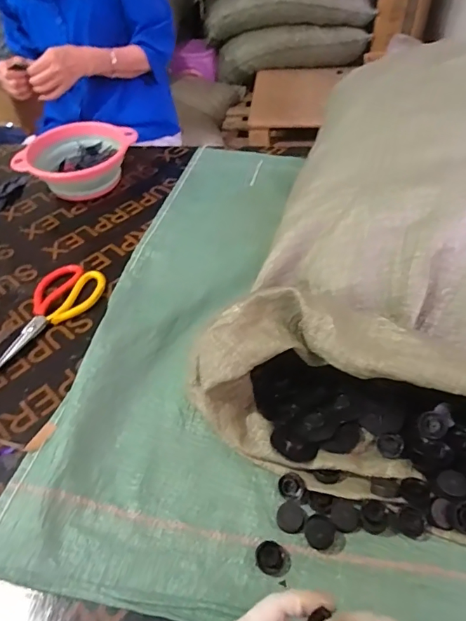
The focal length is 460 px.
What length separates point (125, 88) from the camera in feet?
3.650

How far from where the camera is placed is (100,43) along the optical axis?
104.6 centimetres

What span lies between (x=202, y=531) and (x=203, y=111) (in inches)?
81.59

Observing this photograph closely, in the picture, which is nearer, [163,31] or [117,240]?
[117,240]

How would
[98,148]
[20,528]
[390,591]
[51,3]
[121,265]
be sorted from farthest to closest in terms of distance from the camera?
[51,3], [98,148], [121,265], [20,528], [390,591]

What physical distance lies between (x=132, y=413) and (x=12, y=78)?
0.774m

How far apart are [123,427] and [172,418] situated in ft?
0.200

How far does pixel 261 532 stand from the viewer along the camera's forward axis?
1.489ft

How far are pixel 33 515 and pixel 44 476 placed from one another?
39 mm

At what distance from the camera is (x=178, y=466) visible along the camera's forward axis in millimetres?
508

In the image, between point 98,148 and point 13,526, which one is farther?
point 98,148

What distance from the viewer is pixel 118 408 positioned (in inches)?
21.77

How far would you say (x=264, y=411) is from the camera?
53.5 cm

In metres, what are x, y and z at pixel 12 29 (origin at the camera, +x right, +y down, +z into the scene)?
(-0.521, -0.667, 1.079)

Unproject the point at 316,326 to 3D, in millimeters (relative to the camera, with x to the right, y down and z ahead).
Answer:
(88, 17, 481)

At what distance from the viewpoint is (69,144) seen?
877 mm

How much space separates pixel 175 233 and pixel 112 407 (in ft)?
1.137

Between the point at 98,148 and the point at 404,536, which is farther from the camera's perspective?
the point at 98,148

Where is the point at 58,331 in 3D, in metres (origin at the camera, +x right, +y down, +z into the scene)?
(-0.249, 0.030, 0.650)

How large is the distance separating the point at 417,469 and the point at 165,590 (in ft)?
0.909

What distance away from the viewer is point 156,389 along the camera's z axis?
0.581 m

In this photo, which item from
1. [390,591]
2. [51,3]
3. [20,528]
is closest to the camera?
[390,591]

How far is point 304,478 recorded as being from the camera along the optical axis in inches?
18.99
